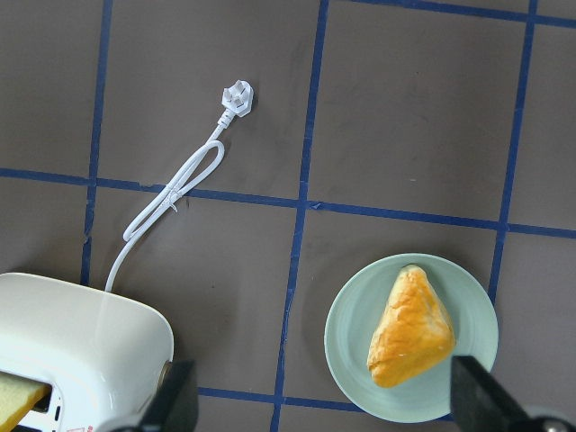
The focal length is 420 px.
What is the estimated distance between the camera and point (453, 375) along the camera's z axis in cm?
14.4

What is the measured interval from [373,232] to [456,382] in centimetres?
35.0

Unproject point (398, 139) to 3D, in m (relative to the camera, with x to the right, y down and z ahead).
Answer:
(0.121, -0.085, 0.478)

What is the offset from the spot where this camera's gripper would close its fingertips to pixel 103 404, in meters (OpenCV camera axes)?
(-0.165, 0.096, 0.178)

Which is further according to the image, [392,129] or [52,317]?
[392,129]

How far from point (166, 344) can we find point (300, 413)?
0.183m

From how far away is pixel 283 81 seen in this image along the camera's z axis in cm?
47.3

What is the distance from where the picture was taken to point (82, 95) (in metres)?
0.475

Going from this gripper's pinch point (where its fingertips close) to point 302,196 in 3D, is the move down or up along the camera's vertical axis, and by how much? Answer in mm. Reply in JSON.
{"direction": "up", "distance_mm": 79}

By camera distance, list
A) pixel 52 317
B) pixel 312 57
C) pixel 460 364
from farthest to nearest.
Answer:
pixel 312 57
pixel 52 317
pixel 460 364

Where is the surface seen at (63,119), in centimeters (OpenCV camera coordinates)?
(-26.5, -10.8, 47.8)

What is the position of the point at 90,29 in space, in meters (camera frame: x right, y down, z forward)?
(-0.229, -0.208, 0.469)

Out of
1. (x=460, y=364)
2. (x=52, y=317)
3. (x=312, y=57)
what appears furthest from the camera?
(x=312, y=57)

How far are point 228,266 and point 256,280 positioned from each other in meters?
0.037

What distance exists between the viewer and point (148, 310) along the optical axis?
0.463 m

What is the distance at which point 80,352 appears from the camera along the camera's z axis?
34.8 centimetres

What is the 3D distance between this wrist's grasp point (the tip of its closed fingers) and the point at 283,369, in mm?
363

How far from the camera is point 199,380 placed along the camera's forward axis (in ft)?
1.638

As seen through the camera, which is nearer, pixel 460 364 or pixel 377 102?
pixel 460 364

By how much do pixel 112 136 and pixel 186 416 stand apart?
1.372 feet

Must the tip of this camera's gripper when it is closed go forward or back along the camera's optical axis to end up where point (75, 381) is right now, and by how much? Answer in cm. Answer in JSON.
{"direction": "forward", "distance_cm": 17.3}

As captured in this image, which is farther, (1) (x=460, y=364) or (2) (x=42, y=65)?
(2) (x=42, y=65)

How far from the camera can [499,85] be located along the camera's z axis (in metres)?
0.473

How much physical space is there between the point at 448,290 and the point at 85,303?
0.399 m

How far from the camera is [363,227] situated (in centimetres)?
48.6

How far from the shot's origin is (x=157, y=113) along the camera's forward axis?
47.7 centimetres

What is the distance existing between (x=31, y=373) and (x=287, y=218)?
11.16 inches
